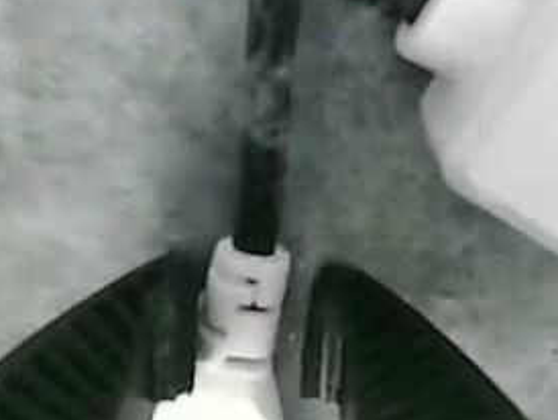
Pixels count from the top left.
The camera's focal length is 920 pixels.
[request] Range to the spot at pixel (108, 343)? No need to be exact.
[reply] 11 cm.
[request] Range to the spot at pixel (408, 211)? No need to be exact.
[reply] 13 cm.
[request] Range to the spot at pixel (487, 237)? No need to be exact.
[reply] 13 cm.
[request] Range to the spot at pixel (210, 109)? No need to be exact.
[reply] 12 cm.
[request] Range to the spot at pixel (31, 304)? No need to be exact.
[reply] 13 cm.
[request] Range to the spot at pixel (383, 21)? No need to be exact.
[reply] 11 cm.
